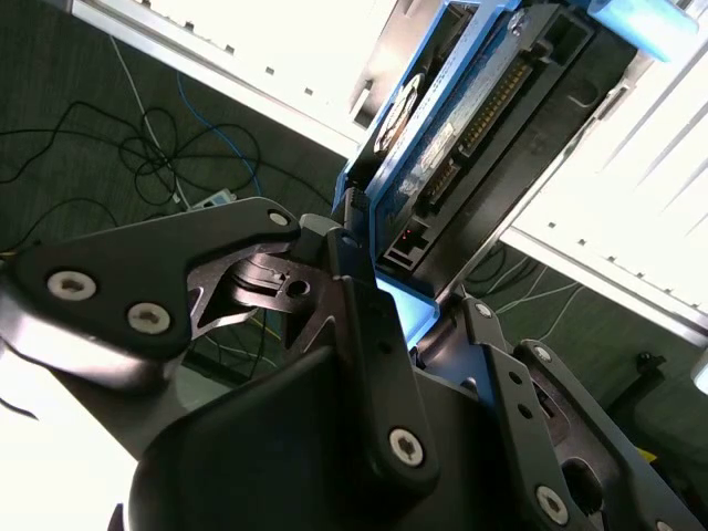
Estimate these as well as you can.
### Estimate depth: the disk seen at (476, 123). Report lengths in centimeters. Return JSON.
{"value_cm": 12.1}

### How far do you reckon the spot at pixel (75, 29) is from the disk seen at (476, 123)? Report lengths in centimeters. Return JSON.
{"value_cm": 144.3}

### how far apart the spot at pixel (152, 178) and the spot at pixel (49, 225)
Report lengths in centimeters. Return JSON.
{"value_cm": 43.6}

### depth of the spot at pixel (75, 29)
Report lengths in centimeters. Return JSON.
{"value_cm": 117.4}

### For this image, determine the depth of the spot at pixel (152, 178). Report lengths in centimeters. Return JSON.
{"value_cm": 137.9}

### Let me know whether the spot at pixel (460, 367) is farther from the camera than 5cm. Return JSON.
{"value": true}

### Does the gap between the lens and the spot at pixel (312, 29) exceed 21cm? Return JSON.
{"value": true}

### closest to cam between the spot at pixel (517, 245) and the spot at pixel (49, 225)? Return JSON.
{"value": "spot at pixel (517, 245)"}

